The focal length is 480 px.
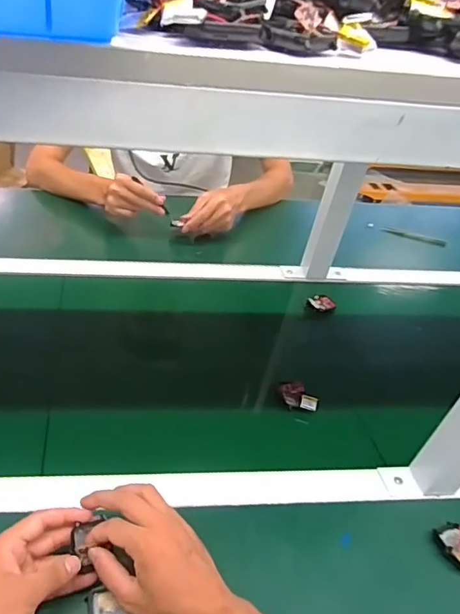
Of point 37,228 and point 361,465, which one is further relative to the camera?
point 37,228

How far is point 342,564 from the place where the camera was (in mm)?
487

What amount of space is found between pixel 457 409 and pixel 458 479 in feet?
0.278

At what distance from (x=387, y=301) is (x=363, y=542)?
1.646ft

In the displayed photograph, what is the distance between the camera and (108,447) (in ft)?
1.896

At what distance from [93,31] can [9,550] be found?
1.241 feet

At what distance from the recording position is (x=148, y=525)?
38.2 cm

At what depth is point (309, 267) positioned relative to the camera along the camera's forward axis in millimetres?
882

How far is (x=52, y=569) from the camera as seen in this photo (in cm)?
36.8

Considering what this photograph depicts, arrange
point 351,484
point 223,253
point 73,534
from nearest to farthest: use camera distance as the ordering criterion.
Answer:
point 73,534, point 351,484, point 223,253

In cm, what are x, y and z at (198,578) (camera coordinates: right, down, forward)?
(-2.6, 22.0, 37.1)

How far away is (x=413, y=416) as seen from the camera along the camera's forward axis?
682mm

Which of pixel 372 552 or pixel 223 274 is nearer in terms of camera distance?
pixel 372 552

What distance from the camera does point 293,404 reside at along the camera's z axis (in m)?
0.640

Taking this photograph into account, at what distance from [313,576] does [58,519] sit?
26.1cm

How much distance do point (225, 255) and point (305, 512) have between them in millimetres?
618

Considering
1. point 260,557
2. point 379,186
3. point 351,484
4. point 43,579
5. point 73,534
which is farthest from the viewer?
point 379,186

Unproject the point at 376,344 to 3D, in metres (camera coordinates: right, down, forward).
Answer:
(0.262, 0.074, 0.925)

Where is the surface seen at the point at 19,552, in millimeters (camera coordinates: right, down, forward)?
(-177, 206, 367)

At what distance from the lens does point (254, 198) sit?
102.3cm

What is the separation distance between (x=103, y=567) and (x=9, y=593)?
77mm

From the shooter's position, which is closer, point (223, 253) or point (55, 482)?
point (55, 482)

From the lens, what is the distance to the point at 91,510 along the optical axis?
1.344 ft
